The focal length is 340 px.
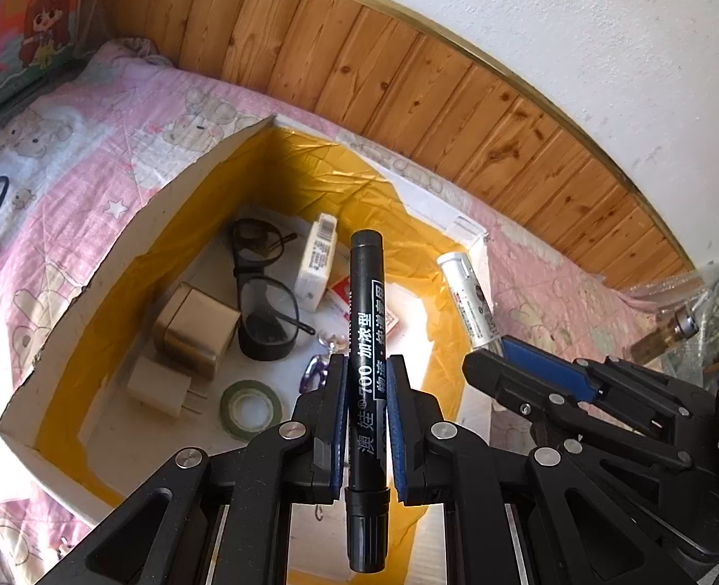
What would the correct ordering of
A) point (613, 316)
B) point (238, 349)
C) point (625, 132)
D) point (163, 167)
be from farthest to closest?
point (613, 316) > point (625, 132) > point (163, 167) > point (238, 349)

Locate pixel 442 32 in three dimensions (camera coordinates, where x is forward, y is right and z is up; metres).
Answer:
(0.372, 0.119, 0.371)

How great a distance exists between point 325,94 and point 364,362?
499mm

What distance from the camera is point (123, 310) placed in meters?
0.177

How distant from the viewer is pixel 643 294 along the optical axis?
681mm

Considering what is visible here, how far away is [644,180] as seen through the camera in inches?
18.78

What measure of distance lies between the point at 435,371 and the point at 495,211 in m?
0.414

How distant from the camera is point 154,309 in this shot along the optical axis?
0.738ft

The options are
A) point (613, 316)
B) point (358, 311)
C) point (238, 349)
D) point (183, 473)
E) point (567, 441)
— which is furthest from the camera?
point (613, 316)

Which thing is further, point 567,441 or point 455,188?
point 455,188

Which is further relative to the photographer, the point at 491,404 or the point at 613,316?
the point at 613,316

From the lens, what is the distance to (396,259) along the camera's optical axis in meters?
0.346

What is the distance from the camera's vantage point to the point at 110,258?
139 mm

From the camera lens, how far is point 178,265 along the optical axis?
238mm

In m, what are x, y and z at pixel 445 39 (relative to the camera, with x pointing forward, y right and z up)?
(0.380, 0.124, 0.364)

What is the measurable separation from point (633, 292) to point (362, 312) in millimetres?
928

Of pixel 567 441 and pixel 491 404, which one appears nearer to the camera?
pixel 567 441

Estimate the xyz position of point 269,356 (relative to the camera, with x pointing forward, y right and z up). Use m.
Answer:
(0.266, -0.073, -0.052)

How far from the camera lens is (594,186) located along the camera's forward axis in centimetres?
51.6

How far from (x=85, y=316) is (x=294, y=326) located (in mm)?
176

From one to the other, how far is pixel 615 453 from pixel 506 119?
530 mm

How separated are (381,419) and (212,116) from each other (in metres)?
0.462

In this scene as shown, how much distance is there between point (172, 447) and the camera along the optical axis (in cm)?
19.8
